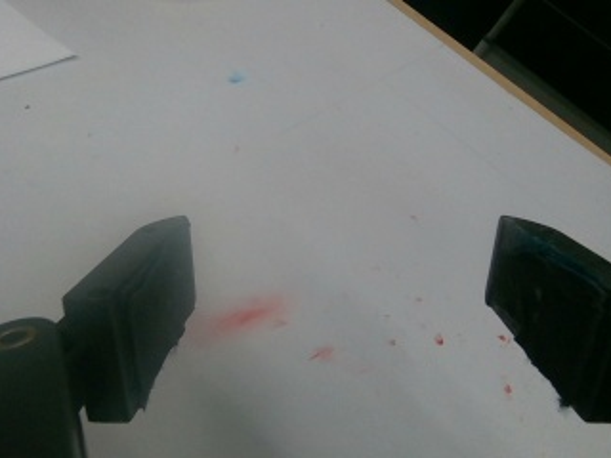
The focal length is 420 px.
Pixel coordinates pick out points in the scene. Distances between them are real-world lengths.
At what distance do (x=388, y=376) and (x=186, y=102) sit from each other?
0.163 m

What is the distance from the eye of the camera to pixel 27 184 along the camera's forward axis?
0.152m

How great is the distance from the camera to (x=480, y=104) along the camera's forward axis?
14.07 inches

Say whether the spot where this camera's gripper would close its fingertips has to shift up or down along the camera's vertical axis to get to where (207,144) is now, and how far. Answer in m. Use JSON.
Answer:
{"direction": "up", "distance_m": 0.050}

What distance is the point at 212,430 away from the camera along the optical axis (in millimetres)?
127

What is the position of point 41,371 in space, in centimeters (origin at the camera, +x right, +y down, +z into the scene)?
(-3.6, 2.0, 5.7)

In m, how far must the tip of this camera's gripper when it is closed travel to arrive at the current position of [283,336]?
0.056

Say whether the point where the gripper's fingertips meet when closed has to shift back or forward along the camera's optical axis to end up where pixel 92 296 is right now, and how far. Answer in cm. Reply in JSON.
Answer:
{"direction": "back", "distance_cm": 4.5}

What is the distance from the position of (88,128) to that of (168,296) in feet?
0.411

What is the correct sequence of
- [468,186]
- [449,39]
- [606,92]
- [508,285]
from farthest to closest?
1. [606,92]
2. [449,39]
3. [468,186]
4. [508,285]

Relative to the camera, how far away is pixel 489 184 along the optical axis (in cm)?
28.2

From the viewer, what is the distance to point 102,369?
0.069 m

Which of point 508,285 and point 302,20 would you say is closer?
point 508,285

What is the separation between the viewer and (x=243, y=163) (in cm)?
20.2

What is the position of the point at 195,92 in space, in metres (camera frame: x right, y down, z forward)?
(-0.058, -0.073, 0.220)

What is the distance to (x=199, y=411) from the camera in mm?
129

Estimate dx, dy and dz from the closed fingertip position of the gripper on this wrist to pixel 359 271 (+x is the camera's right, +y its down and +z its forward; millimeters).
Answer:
(15, 11, 77)

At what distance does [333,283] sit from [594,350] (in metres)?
0.115

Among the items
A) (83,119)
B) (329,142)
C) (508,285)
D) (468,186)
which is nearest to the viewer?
(508,285)

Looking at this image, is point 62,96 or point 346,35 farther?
point 346,35

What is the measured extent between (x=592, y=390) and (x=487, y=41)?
1.709 m

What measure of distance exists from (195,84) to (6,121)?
3.61 inches

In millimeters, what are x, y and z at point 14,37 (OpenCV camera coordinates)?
(-136, -90, 194)

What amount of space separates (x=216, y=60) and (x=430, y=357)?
0.201m

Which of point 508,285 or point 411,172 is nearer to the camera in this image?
point 508,285

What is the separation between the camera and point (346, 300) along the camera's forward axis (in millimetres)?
176

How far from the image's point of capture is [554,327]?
0.079 meters
